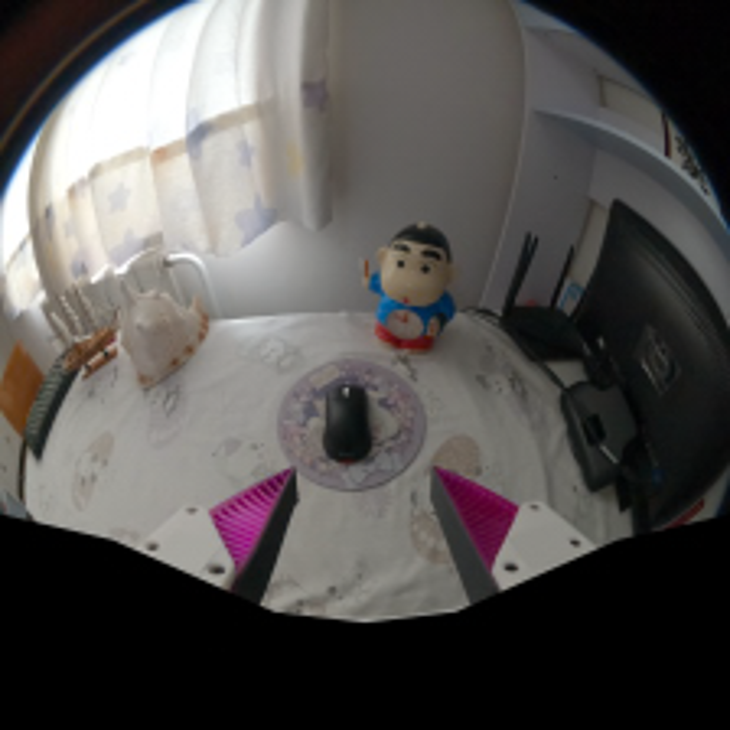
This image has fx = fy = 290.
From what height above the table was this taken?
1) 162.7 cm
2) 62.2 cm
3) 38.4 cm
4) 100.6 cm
3
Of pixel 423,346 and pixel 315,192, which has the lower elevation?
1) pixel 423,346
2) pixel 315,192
1
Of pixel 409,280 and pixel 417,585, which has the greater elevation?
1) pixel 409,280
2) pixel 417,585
1
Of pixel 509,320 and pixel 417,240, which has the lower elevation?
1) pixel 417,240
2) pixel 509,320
2
